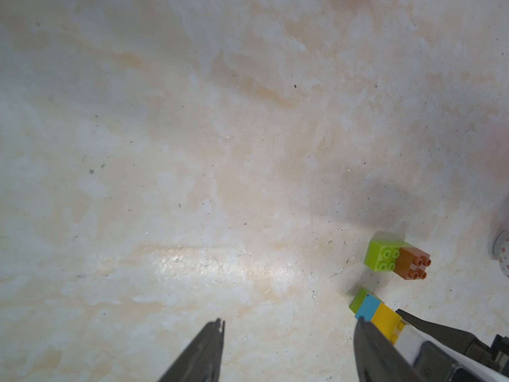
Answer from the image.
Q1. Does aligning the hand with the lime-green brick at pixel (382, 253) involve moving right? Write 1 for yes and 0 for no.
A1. 1

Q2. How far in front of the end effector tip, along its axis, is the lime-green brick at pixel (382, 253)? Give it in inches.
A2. 5.9

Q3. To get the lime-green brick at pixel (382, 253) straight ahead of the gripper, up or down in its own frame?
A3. down

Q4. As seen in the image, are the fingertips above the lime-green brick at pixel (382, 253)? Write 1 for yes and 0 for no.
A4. 0

